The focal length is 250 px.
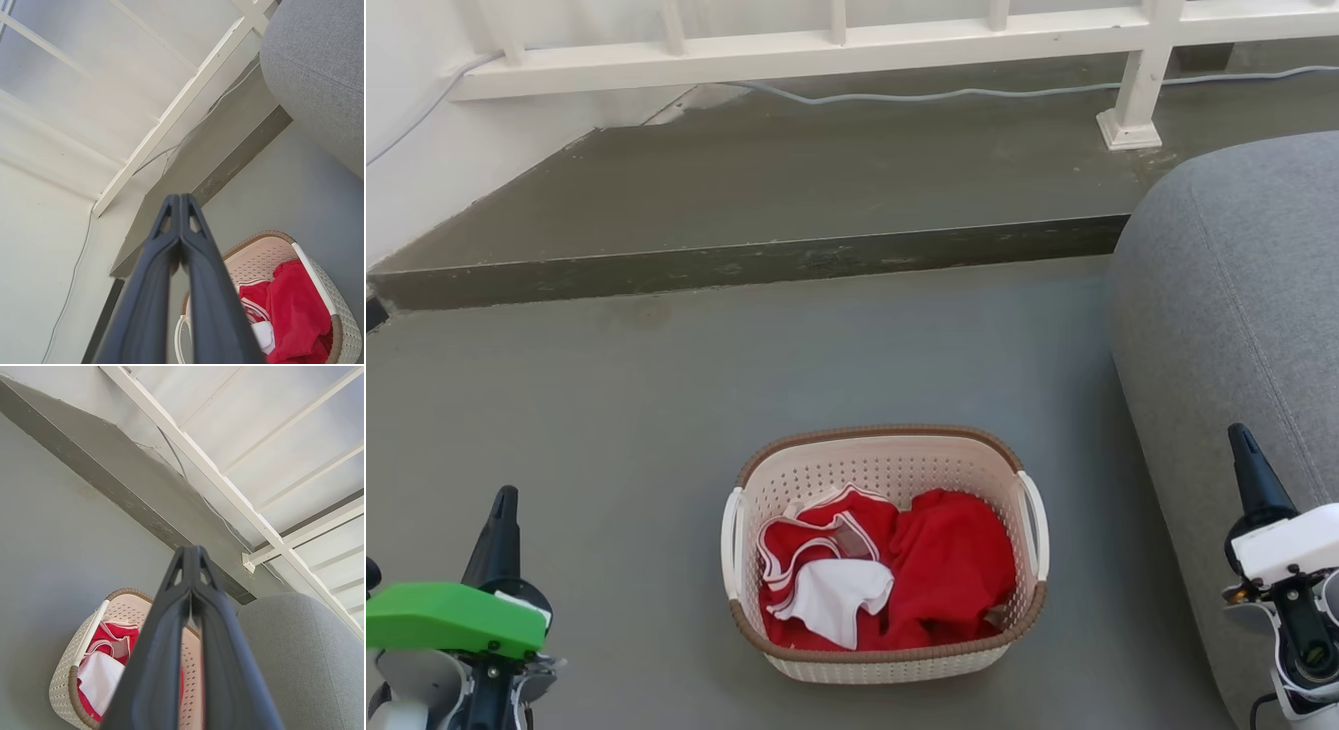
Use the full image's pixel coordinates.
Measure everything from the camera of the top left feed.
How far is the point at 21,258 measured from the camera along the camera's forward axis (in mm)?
826

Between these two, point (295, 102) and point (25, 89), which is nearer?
point (295, 102)

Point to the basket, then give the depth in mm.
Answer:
[340, 319], 296 mm

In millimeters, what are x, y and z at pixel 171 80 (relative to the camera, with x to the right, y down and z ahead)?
(-41, -394, 948)

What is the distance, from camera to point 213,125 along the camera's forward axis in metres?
0.895

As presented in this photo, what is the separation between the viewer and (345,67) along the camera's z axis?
226 mm

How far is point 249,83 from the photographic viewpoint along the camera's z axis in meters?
0.826

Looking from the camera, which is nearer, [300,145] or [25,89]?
[300,145]

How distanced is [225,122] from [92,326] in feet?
3.064

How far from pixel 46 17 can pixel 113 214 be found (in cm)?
73.7

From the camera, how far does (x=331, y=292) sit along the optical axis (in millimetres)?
352

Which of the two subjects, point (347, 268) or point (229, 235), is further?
point (229, 235)

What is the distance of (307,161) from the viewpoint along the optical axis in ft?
1.935

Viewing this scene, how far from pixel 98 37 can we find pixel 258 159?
2.232 feet

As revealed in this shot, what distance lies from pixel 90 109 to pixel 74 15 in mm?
313

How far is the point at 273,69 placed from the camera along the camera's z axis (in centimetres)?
35.8

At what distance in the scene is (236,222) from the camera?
0.679m

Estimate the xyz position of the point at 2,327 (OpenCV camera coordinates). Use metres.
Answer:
(-0.602, 0.489, 0.781)
